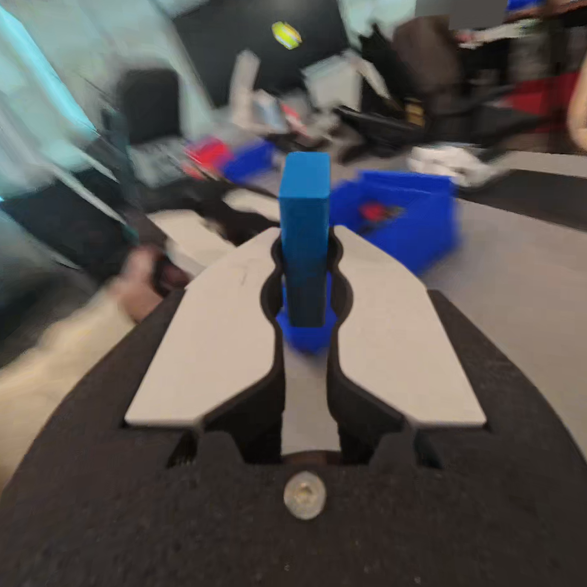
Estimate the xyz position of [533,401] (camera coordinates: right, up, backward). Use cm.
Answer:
(4.7, -2.0, -6.7)

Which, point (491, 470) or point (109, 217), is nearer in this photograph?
point (491, 470)

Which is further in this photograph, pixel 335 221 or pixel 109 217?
pixel 109 217

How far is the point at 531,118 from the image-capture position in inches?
48.35

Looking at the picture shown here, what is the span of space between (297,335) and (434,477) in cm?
35.8

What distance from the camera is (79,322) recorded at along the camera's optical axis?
0.355 metres

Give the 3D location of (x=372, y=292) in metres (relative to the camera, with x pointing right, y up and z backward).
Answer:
(0.022, 0.001, -0.093)

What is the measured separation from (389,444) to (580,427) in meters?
0.283

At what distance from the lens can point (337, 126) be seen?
1.946 m

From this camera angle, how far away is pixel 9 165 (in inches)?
167.94

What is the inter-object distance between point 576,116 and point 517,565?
431mm

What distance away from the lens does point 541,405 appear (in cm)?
6.6

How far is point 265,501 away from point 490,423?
42 mm

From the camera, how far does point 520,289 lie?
0.371 metres

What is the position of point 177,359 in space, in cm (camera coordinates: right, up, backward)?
(-2.5, -1.3, -7.7)

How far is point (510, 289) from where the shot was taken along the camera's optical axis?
37.9cm

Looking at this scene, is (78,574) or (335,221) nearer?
(78,574)

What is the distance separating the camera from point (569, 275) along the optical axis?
0.356 m

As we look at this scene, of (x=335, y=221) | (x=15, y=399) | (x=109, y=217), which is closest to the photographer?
(x=15, y=399)

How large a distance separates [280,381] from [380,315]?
0.097ft

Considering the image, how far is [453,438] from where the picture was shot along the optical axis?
62 mm

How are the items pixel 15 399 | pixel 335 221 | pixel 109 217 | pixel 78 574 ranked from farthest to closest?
pixel 109 217
pixel 335 221
pixel 15 399
pixel 78 574
